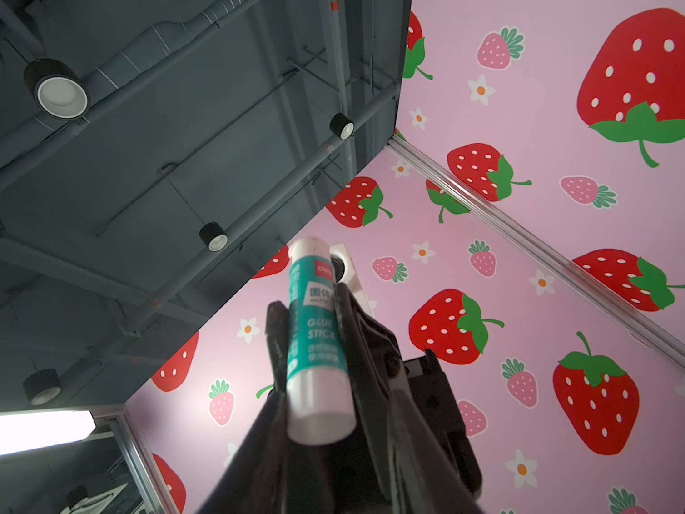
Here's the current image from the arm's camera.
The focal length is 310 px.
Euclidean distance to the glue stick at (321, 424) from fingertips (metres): 0.015
